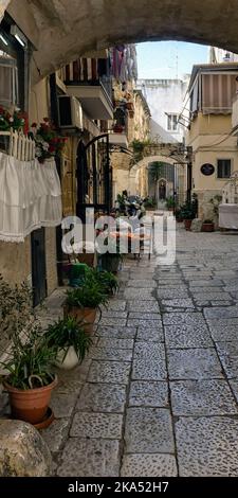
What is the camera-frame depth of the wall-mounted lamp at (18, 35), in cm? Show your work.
Edges: (10, 26), (26, 46)
Real span across the view ≈ 25.5 cm
Apparent span = sqrt((26 - 10)^2 + (46 - 26)^2) = 26 px
Focal length ≈ 470 px
Distance from the camera = focal length * real span / apparent span = 470 * 25.5 / 26 = 461.0 cm
